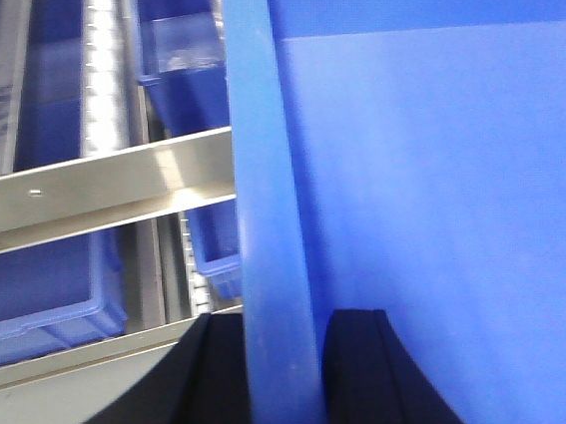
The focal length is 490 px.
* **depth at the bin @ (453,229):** 11.5 inches
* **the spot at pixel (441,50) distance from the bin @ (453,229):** 5.5 inches
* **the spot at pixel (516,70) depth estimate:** 13.5 inches
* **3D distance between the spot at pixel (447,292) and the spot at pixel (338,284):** 2.5 inches
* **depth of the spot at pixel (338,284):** 10.3 inches
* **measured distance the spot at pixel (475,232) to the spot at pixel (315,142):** 4.4 inches
